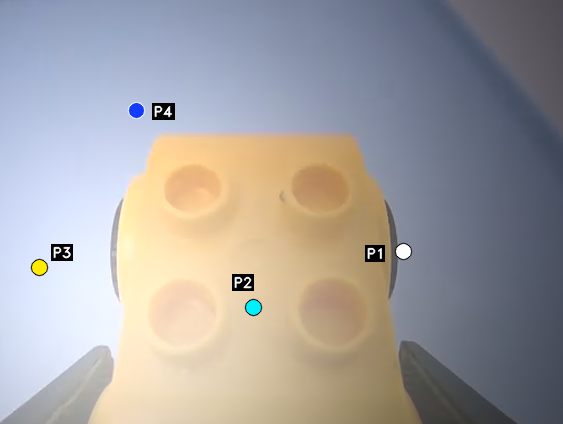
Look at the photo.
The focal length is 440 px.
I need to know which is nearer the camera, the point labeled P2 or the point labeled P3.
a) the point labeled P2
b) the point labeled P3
a
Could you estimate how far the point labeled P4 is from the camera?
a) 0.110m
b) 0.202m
b
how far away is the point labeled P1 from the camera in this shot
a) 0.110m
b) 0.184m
b
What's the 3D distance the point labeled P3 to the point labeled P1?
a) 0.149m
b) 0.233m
a
